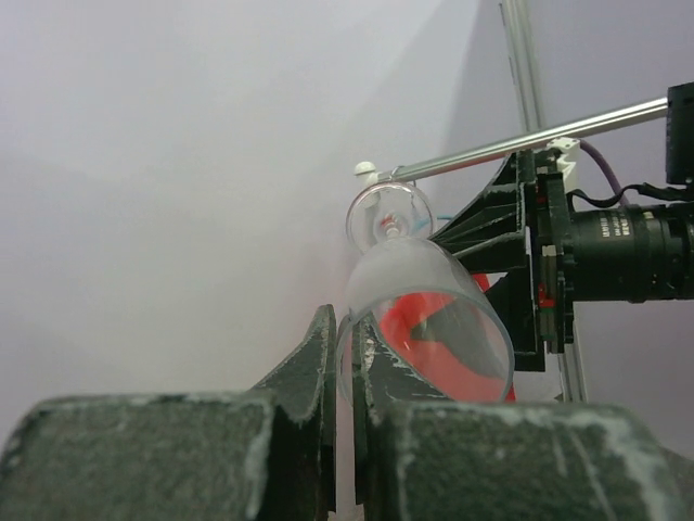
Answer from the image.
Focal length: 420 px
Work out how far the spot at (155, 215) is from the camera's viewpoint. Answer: 55.4cm
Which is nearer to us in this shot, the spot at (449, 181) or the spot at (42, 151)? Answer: The spot at (42, 151)
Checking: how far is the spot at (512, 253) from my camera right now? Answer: 22.3cm
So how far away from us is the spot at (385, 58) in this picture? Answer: 66.8cm
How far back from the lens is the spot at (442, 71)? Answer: 71.2cm
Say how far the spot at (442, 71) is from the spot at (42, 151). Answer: 59.5cm
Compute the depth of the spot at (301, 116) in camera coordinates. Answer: 62.1cm
